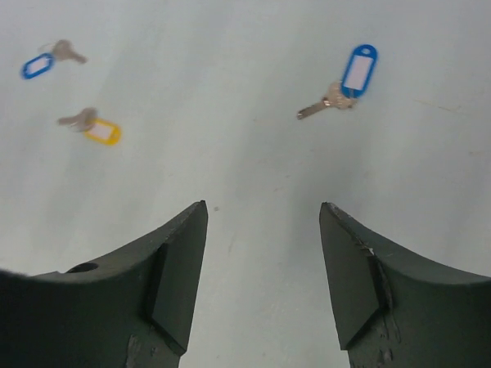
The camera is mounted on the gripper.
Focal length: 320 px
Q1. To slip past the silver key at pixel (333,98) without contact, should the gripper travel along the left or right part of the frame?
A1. Left

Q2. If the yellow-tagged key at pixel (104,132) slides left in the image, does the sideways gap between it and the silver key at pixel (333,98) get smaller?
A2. No

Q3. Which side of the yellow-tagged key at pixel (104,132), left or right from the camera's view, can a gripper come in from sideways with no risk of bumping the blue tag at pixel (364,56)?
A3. Left

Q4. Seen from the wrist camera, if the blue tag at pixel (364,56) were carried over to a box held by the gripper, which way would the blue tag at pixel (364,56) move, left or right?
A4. Left

